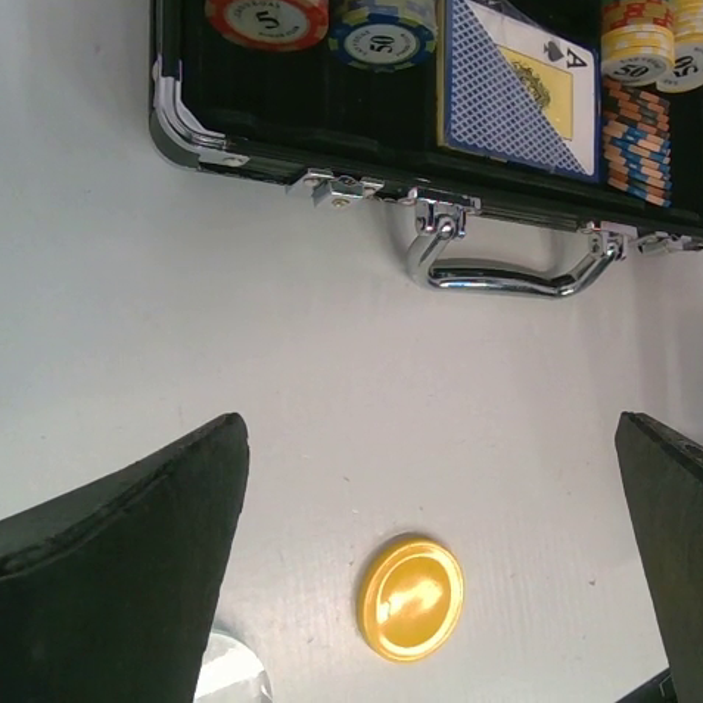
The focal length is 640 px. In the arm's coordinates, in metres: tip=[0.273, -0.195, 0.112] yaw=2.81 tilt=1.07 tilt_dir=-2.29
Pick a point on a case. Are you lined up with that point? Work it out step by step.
Case: pixel (355, 143)
Going straight down, the gripper lands at: (271, 415)
Offset right in the image: about 0.010 m
Offset up in the image: about 0.091 m
Image right, in the arm's axes = (cos(yaw), sin(yaw)) = (cos(2.81), sin(2.81)) = (-0.946, 0.326)
Image up, in the arm's axes = (-sin(yaw), cos(yaw)) = (-0.326, -0.946)
Move = offset right * image right + offset up * image up = 0.010 * (-0.946, 0.326) + 0.091 * (-0.326, -0.946) = (-0.039, -0.083) m
Target = tip + move = (0.273, -0.195) + (-0.039, -0.083) = (0.234, -0.278) m
Length of the move = sqrt((-0.039)^2 + (-0.083)^2) = 0.092 m
Lined up (within 0.02 m)? 0.092 >= 0.02, so no
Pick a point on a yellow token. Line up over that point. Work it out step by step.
Yellow token: pixel (411, 584)
Going straight down, the gripper lands at: (271, 415)
Offset right in the image: about 0.060 m
Offset up in the image: about -0.071 m
Image right, in the arm's axes = (cos(yaw), sin(yaw)) = (cos(2.81), sin(2.81)) = (-0.946, 0.326)
Image up, in the arm's axes = (-sin(yaw), cos(yaw)) = (-0.326, -0.946)
Move = offset right * image right + offset up * image up = 0.060 * (-0.946, 0.326) + (-0.071) * (-0.326, -0.946) = (-0.034, 0.087) m
Target = tip + move = (0.273, -0.195) + (-0.034, 0.087) = (0.239, -0.108) m
Length of the move = sqrt((-0.034)^2 + 0.087^2) = 0.093 m
Lined up before moving (within 0.02 m)? 0.093 >= 0.02, so no
